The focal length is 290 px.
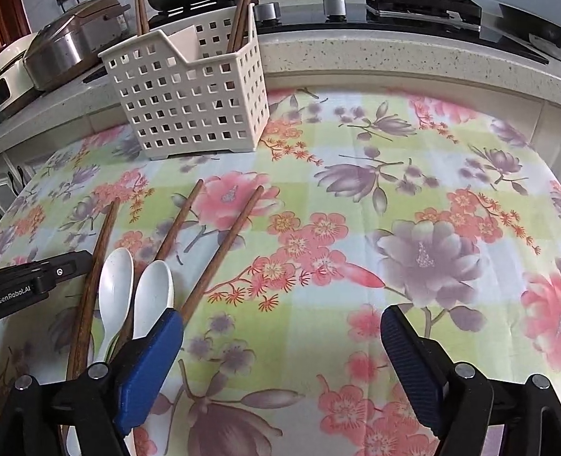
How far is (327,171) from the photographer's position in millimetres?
257

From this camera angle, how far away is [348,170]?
0.836 feet

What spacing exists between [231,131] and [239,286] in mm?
165

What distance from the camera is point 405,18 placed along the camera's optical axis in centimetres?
38.0

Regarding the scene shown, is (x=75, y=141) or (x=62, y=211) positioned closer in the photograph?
(x=62, y=211)

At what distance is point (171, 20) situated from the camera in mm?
445

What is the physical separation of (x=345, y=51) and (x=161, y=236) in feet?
0.883

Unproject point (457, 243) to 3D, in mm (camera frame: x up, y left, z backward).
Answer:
(-11, -129, -184)

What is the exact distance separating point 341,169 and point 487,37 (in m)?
0.410

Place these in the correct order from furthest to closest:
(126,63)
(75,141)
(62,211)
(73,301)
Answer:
(75,141) → (62,211) → (126,63) → (73,301)

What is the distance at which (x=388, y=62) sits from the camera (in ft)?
0.897

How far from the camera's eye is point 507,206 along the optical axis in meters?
0.199

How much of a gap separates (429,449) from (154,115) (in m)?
0.356

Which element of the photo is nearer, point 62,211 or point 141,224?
point 141,224

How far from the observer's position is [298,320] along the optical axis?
0.166 m

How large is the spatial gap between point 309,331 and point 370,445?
0.247ft

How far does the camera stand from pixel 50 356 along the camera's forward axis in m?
0.161

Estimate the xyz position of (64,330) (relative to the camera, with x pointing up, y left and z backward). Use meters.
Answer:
(-0.081, 0.175, -0.176)

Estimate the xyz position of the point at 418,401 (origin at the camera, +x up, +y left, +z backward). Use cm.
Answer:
(-5.2, -4.2, -6.9)

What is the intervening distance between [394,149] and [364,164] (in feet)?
0.145

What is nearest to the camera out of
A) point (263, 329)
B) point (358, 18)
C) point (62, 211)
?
point (263, 329)

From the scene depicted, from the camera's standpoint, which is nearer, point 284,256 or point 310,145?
point 284,256

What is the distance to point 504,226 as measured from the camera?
186 millimetres
